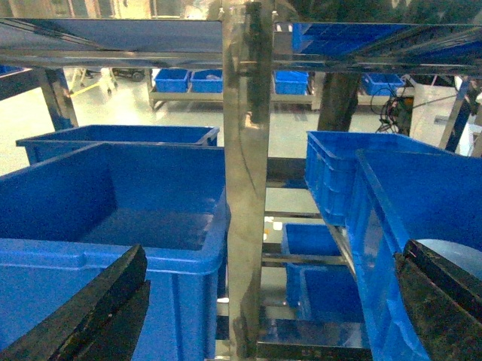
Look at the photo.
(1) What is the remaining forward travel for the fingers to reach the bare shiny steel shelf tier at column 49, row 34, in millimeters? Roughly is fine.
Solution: 297
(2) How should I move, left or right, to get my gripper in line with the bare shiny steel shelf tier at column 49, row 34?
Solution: left
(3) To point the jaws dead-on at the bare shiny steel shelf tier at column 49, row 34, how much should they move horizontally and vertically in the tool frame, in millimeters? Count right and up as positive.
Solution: (-224, 45)
